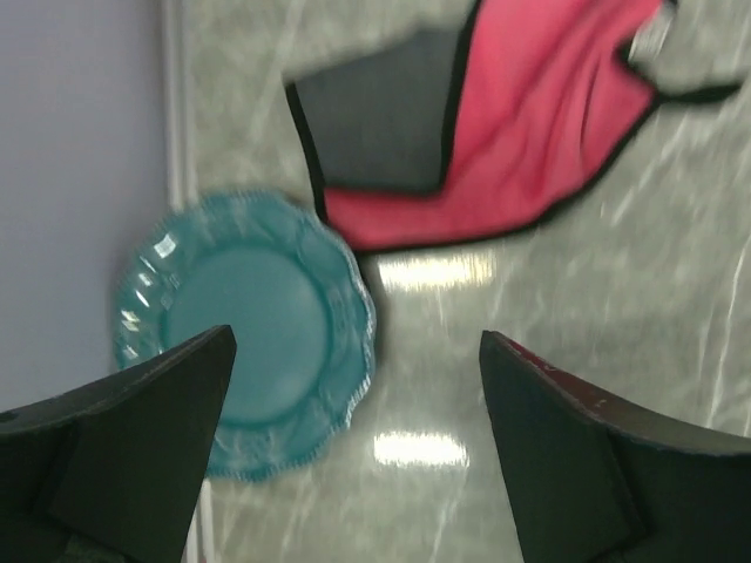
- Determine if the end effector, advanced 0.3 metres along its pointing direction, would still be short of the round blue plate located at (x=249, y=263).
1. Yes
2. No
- 2. No
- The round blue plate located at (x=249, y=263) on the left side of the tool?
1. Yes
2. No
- 1. Yes
